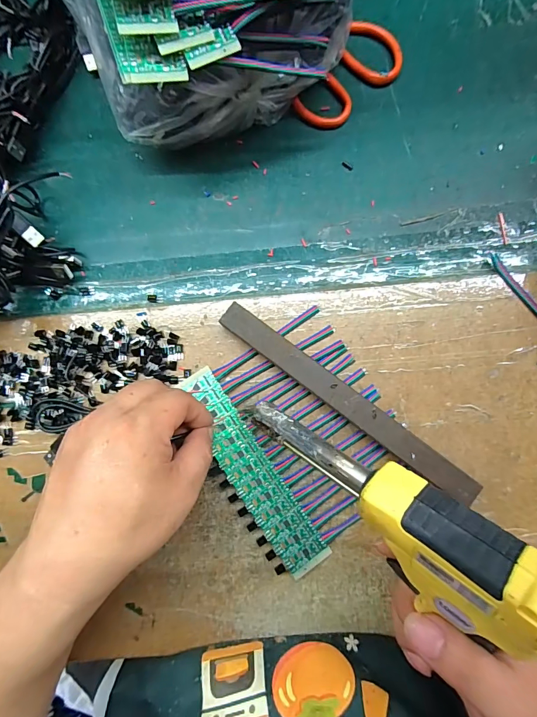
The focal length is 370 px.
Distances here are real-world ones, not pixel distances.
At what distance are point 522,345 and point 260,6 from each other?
0.280 metres

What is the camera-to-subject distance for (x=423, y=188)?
0.990ft

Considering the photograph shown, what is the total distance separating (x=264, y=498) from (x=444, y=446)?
13.9cm

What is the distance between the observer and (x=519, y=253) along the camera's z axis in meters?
0.290

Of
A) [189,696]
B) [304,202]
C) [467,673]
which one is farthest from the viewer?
[304,202]

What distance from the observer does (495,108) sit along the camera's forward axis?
306 mm

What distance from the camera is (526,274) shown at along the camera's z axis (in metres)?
0.286

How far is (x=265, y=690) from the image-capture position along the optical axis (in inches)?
8.78

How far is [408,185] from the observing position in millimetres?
303

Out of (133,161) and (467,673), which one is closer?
(467,673)

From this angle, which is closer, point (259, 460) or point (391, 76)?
point (259, 460)

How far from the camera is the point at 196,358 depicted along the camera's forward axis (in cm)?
29.2

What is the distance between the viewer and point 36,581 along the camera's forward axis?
0.180 meters

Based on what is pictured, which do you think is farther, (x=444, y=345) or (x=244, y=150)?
(x=244, y=150)

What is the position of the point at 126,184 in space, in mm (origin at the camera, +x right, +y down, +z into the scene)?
(-118, -144, 316)

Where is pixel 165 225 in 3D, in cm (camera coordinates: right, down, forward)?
(-8.4, -10.9, 31.0)

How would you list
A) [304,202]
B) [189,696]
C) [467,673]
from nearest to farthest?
[467,673] → [189,696] → [304,202]

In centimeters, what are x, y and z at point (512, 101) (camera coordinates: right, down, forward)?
(19.6, -20.6, 30.6)

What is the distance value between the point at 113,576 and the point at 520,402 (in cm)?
29.0

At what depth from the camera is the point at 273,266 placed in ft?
0.989

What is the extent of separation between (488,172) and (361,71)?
0.130 metres

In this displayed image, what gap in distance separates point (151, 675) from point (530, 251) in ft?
1.361

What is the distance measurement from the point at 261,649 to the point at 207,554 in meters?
0.071
